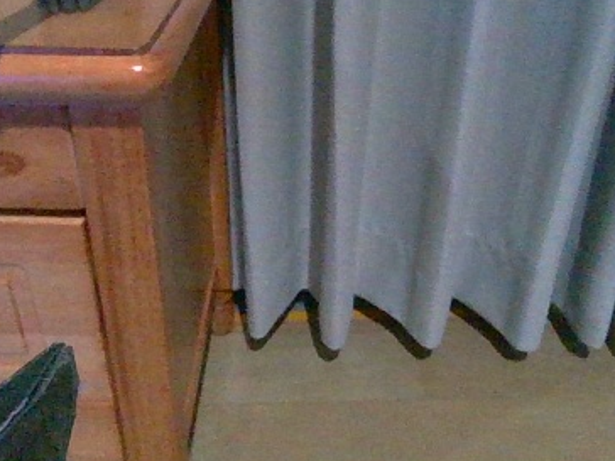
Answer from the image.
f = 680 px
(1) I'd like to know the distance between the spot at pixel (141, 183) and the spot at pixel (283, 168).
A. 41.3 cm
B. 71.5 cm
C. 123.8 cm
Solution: A
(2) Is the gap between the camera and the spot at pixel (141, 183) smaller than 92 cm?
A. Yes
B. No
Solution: A
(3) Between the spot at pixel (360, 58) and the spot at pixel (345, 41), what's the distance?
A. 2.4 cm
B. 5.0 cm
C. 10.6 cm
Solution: A
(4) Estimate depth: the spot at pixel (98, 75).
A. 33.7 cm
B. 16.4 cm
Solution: A
